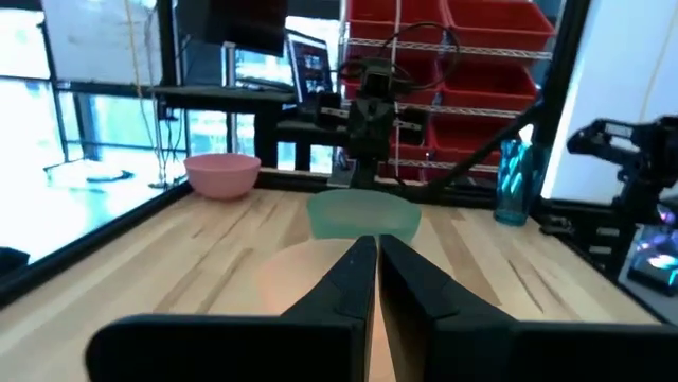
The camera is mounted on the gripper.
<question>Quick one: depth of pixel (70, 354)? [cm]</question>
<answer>31.7 centimetres</answer>
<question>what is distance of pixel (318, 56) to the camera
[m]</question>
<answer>1.354 metres</answer>
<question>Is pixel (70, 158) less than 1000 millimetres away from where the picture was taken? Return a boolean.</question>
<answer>false</answer>
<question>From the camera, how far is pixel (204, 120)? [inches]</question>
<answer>74.4 inches</answer>
